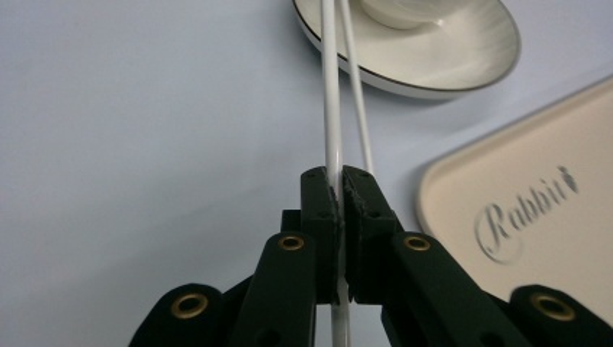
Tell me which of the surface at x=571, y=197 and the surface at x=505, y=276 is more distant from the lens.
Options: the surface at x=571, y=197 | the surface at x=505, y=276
the surface at x=571, y=197
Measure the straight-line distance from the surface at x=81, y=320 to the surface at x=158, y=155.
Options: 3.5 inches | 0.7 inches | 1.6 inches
3.5 inches
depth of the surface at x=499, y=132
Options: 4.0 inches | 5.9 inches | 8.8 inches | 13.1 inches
8.8 inches
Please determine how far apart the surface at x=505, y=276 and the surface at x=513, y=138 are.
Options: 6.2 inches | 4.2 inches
4.2 inches
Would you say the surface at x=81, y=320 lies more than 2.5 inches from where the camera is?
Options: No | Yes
Yes
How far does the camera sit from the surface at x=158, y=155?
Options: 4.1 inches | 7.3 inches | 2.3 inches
7.3 inches
